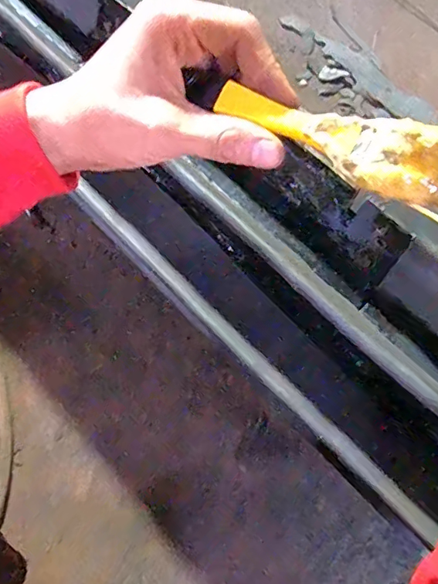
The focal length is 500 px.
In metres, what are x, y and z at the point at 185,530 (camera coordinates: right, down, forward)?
(-0.039, 0.280, 0.606)

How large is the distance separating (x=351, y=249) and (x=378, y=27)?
0.68 m

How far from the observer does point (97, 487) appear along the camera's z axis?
61.8 centimetres

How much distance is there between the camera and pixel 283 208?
17.16 inches

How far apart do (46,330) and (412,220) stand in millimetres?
516

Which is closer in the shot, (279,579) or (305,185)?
(305,185)

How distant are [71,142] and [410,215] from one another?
9.62 inches

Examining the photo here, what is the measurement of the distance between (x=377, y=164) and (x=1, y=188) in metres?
0.20

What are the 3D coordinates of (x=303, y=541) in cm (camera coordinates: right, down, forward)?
(10.1, 29.2, 59.7)

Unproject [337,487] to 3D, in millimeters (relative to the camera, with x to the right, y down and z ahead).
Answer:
(144, 237, 609)

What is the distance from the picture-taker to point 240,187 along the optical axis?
0.45 m

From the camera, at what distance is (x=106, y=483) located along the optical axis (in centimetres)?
62.0

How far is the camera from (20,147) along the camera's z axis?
26.2cm

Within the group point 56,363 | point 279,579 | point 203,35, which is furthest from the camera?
point 56,363

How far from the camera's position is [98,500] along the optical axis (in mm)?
613

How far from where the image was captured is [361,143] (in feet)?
0.72

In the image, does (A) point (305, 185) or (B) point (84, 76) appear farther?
(A) point (305, 185)

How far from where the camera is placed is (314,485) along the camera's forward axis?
612 mm

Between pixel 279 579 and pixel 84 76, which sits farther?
pixel 279 579

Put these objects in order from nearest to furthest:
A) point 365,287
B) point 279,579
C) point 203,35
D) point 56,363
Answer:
1. point 203,35
2. point 365,287
3. point 279,579
4. point 56,363

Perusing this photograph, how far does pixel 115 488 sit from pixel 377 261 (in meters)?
0.43

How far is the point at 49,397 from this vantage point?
0.66 m

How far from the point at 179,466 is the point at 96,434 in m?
0.11
